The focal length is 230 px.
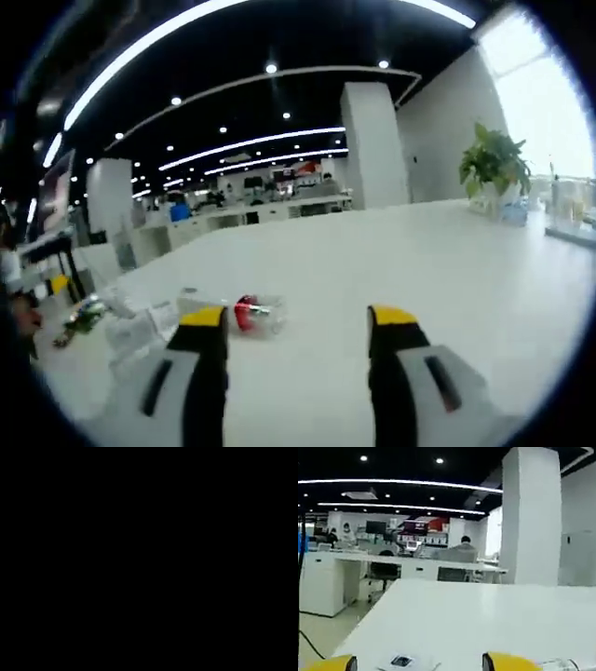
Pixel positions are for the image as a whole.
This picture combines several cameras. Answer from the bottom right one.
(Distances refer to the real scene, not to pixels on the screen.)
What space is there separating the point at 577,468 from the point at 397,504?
3.609 metres

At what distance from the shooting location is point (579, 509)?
3107 millimetres

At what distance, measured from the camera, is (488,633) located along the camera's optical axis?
1.360 ft

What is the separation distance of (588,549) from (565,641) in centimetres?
312.7

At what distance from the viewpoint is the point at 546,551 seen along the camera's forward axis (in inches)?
109.18

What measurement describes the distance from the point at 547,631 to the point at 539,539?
100.86 inches

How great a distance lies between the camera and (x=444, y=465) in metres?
4.154

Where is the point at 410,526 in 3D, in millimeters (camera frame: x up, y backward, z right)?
(657, -4412, -715)

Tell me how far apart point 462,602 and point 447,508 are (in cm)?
416.2

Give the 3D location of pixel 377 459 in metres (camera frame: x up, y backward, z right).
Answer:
(1.954, -3.914, -1.323)

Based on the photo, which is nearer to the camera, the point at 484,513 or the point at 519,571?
the point at 519,571

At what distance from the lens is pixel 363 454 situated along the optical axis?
3.714 m

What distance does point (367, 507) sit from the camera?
14.579 ft

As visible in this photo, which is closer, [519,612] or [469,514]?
[519,612]

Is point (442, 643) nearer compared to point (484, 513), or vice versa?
point (442, 643)

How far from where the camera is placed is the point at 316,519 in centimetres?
426.1

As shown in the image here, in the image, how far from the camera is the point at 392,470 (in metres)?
4.398
